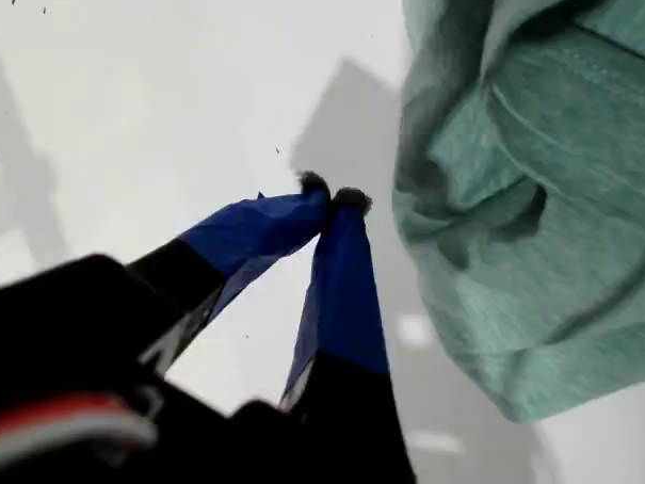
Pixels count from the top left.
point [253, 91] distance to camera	22 centimetres
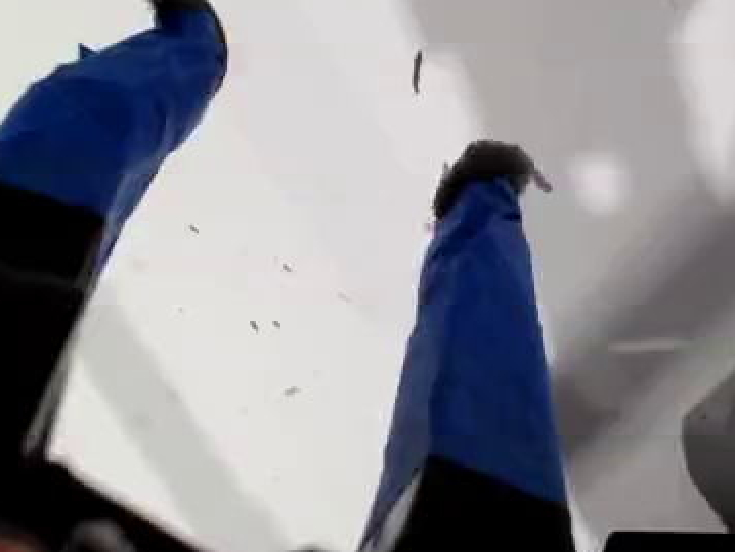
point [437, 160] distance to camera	28 centimetres
